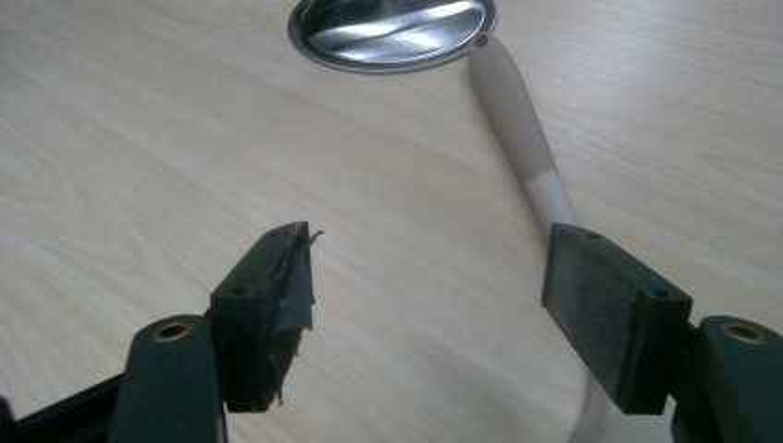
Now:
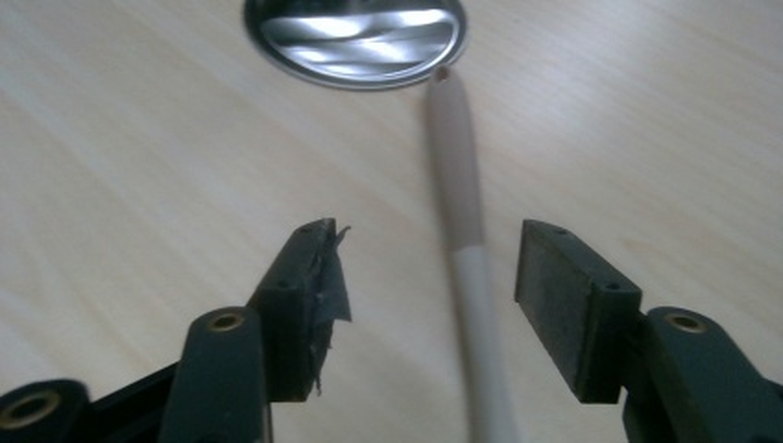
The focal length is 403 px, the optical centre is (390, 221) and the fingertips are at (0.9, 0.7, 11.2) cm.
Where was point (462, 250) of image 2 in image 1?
[534, 178]
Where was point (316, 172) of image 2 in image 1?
[379, 142]
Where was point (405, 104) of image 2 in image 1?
[450, 76]
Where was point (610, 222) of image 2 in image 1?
[685, 143]
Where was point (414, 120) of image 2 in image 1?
[462, 87]
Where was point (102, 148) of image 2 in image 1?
[185, 151]
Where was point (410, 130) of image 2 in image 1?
[460, 95]
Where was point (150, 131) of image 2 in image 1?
[224, 132]
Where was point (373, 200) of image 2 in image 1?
[438, 156]
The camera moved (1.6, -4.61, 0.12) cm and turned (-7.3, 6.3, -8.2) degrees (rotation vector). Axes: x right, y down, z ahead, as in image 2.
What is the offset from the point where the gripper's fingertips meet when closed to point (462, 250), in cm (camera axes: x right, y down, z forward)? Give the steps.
Same point in image 1: (534, 178)
Lens distortion: small
With the camera's turn undone = (534, 178) rotated by (7.3, -6.3, 8.2) degrees = (496, 145)
Disparity in y = 145 − 250 = -105 px
Pixels from centre = 145 − 221 = -76 px
Depth = (focal length × move down − pixels from centre × move ahead) / disparity = (403 × (-4.61) − (-76) × 0.12) / (-105) = (-1857.83 − (-9.12)) / (-105) = -1848.71 / (-105) = 17.6 cm
Right of the camera = (x − centre x) × depth / focal length = (462 − 390) × 17.6 / 403 = 3.1 cm
Down from the camera = (y − centre y) × depth / focal length = (250 − 221) × 17.6 / 403 = 1.3 cm
Offset = (right, down, depth) − fingertips = (3.1, 1.3, 17.6) − (0.9, 0.7, 11.2) = (2.2, 0.6, 6.4) cm
Is that point where the fingertips would close? no
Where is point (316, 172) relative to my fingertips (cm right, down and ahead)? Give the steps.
Same point in image 1: (379, 142)
Lens distortion: small
With the camera's turn undone = (379, 142) rotated by (7.3, -6.3, 8.2) degrees = (349, 82)
Disparity in y = 82 − 172 = -90 px
Pixels from centre = 82 − 221 = -139 px
Depth = (focal length × move down − pixels from centre × move ahead) / disparity = (403 × (-4.61) − (-139) × 0.12) / (-90) = (-1857.83 − (-16.68)) / (-90) = -1841.15 / (-90) = 20.5 cm
Right of the camera = (x − centre x) × depth / focal length = (316 − 390) × 20.5 / 403 = -3.8 cm
Down from the camera = (y − centre y) × depth / focal length = (172 − 221) × 20.5 / 403 = -2.5 cm
Offset = (right, down, depth) − fingertips = (-3.8, -2.5, 20.5) − (0.9, 0.7, 11.2) = (-4.7, -3.2, 9.3) cm
Is that point where the fingertips would close? no
